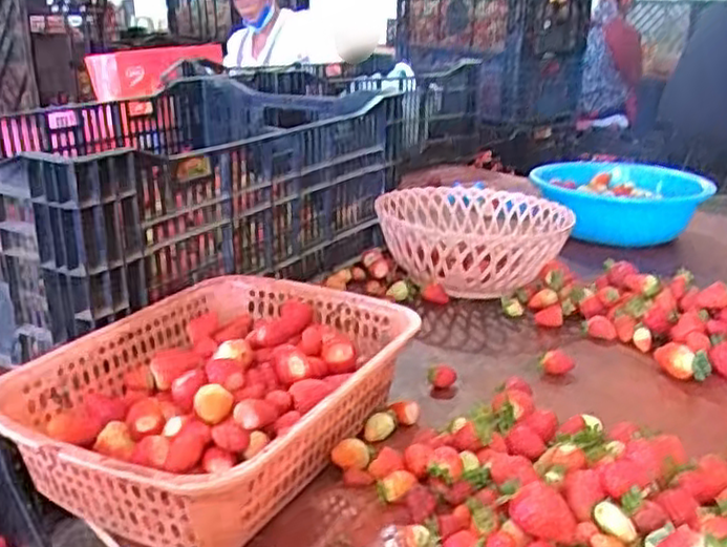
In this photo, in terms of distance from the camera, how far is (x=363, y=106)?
41.42 inches

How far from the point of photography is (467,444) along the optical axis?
603 mm

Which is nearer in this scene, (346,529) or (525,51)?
(346,529)

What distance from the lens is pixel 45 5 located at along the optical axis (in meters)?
1.84

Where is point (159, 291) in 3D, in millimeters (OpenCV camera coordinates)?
(-211, 19, 776)

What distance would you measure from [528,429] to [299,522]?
21.2 cm

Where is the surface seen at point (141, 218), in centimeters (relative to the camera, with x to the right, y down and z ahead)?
(-21.2, -5.2, 71.2)

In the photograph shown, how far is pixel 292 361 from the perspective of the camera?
0.64m

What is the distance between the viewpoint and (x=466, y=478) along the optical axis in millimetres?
564

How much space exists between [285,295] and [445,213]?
0.43 meters

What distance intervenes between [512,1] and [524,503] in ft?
7.27

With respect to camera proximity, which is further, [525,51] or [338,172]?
[525,51]

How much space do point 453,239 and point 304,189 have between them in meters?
0.20

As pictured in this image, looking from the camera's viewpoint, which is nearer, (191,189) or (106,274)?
(106,274)

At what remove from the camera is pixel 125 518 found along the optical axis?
0.51 m

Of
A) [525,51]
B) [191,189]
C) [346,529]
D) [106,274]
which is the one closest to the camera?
[346,529]

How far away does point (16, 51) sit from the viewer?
206.2 cm

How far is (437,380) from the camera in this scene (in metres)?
0.74

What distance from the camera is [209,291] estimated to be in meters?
0.77

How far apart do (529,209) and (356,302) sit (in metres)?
0.44

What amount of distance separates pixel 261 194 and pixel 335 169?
0.503 ft

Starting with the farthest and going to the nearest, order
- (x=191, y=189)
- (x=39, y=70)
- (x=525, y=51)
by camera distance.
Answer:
1. (x=525, y=51)
2. (x=39, y=70)
3. (x=191, y=189)

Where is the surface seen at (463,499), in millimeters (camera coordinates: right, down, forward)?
(73, 166, 549)
